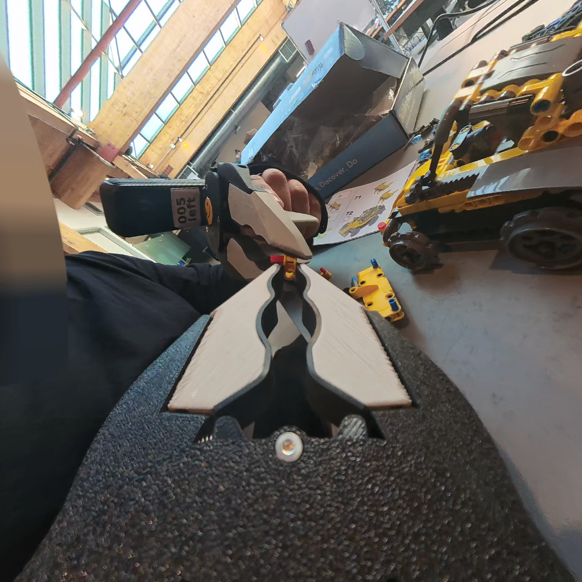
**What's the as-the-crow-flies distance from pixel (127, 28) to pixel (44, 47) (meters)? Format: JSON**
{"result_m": 1.469}

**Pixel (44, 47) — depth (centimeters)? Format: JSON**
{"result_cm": 368.0}

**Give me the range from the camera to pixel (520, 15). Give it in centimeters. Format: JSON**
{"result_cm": 37.3}

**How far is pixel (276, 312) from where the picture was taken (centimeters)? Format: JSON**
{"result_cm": 10.8}

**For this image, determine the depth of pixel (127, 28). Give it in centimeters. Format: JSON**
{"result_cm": 437.8}

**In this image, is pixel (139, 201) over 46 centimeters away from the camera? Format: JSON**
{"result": false}

